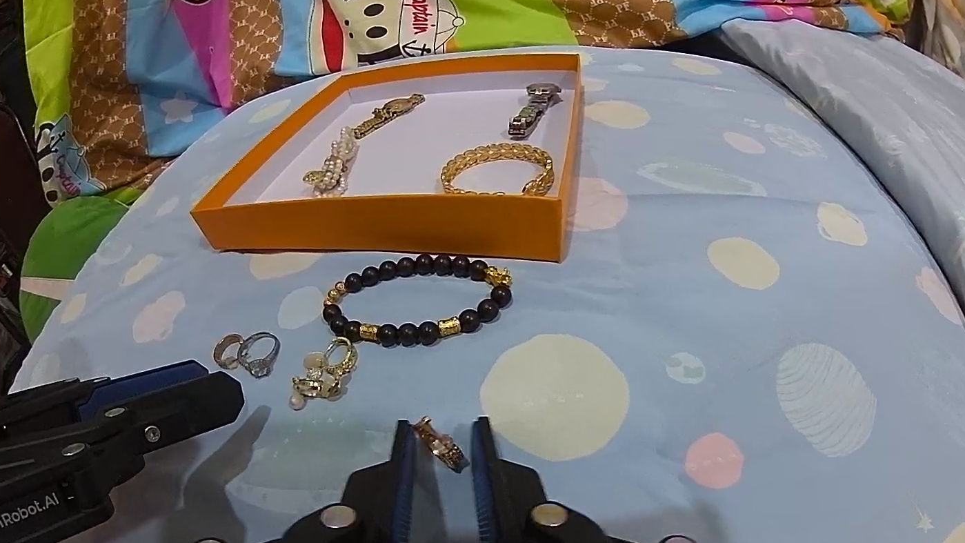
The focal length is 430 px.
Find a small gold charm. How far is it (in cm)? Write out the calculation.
Pixel: (440, 443)
Edges: (418, 422), (464, 468)
Apparent span = sqrt((464 - 418)^2 + (468 - 422)^2) = 65 px
Actual span ≈ 2.1 cm
Depth = focal length * actual span / apparent span = 430 * 2.1 / 65 = 13.9 cm
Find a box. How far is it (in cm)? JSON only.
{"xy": [394, 206], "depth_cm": 17.0}
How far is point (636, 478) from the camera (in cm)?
11.1
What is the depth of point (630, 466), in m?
0.11
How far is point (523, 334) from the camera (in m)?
0.15
